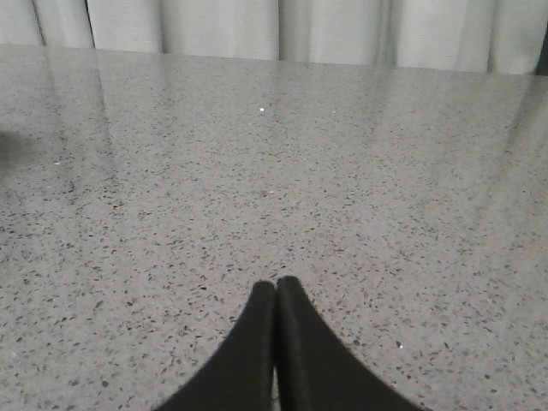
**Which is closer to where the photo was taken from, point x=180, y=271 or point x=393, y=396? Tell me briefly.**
Point x=393, y=396 is nearer.

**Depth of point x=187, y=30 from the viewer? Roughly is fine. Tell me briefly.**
Maybe 23 in.

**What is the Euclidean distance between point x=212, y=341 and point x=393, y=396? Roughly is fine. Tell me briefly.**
roughly 5 in

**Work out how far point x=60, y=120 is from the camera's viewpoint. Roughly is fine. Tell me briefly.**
Approximately 15 in.

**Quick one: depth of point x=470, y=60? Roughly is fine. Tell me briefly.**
Estimated at 23 in.

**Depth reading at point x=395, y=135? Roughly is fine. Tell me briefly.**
The depth is 15 in.

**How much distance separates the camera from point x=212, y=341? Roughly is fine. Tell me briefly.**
Depth: 7 in.

